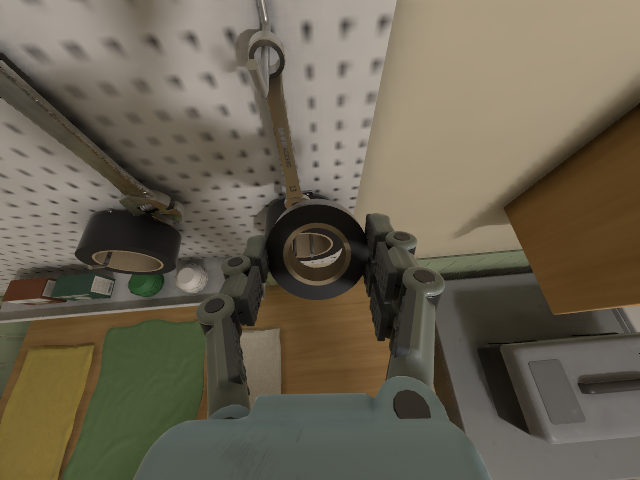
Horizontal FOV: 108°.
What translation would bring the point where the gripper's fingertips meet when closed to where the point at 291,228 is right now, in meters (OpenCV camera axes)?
(-0.015, -0.014, -0.011)

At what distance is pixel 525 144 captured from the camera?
29.9cm

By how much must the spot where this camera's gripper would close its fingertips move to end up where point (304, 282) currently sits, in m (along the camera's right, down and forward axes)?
(-0.008, 0.019, 0.001)

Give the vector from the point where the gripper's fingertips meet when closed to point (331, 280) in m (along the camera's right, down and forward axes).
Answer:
(0.009, 0.018, 0.000)

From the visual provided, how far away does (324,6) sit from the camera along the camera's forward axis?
143 millimetres

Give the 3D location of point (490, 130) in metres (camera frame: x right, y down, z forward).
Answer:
(0.199, -0.128, 0.273)

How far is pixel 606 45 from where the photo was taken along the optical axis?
0.198 meters

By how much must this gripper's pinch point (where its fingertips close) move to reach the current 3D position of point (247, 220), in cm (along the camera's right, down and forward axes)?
(-11.4, -3.9, 22.7)

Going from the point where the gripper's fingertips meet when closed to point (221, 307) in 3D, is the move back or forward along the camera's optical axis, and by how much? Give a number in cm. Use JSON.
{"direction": "back", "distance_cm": 5.1}

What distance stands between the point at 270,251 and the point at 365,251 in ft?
0.186

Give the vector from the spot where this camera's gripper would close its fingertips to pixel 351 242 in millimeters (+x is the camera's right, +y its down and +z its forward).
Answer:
(20, -6, -8)

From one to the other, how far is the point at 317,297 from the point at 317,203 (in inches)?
2.37

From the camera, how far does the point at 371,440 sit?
44 millimetres

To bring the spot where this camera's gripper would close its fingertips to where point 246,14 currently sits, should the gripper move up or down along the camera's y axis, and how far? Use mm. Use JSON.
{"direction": "up", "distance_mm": 146}

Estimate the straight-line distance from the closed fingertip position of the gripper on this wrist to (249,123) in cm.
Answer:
14.6

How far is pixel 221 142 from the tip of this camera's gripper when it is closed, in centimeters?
16.4

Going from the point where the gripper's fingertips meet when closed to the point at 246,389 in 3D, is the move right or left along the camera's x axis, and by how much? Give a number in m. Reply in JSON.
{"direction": "left", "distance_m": 0.022}

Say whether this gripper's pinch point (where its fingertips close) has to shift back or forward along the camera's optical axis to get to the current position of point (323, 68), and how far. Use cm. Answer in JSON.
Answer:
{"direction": "forward", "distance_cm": 3.0}

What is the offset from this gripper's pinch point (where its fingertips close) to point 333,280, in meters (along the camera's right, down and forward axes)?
(0.010, 0.018, 0.000)

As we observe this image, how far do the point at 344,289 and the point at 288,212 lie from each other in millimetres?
60
